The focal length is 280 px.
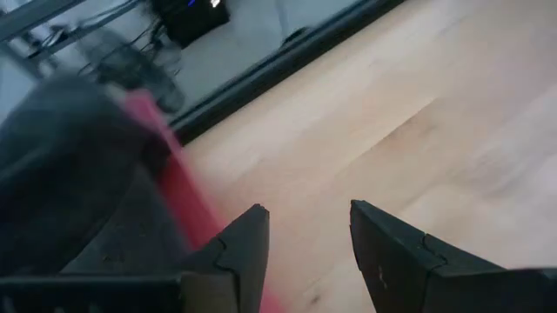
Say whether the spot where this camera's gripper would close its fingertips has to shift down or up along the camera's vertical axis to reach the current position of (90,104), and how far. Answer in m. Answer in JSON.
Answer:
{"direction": "up", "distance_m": 0.048}

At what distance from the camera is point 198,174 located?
0.755 ft

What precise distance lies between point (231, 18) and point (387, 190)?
2.33 meters

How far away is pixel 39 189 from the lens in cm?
12.2

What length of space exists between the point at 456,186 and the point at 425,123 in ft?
0.18

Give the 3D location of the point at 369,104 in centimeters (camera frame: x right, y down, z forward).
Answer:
(7.2, -4.4, 22.8)

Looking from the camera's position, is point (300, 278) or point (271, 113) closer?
point (300, 278)

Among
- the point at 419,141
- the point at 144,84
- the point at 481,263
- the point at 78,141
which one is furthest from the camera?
the point at 144,84

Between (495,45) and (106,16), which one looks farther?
(106,16)

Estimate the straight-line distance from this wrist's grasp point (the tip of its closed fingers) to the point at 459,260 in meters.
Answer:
0.06

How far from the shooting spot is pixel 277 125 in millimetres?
239

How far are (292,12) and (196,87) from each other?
0.90 m

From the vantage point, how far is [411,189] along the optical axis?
0.586 ft

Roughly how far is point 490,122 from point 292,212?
0.491 ft

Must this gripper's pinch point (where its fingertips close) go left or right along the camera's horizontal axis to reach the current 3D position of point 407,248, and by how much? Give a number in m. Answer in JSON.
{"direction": "right", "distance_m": 0.020}

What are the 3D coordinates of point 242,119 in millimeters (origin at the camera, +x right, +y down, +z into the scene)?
(-35, -36, 254)

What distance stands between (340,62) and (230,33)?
201.5 centimetres

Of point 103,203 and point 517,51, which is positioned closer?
point 103,203

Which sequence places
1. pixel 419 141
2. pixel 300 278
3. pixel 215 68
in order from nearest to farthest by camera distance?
pixel 300 278 → pixel 419 141 → pixel 215 68

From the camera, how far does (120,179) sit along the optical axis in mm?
147

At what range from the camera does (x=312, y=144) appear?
8.60 inches

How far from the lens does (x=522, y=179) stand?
166mm

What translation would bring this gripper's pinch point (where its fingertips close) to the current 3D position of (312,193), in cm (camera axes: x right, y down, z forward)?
(1.2, 0.4, 8.5)

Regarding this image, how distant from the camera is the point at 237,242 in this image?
2.81 inches

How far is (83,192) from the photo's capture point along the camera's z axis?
134 mm

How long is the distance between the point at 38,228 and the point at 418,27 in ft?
1.05

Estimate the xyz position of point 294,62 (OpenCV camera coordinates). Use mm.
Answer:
(13, -93, 269)
